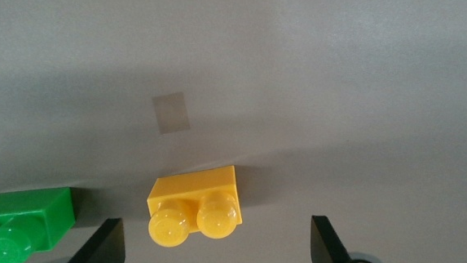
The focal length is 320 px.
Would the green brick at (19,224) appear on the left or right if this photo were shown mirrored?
right
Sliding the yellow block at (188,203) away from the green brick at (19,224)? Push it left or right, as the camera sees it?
right
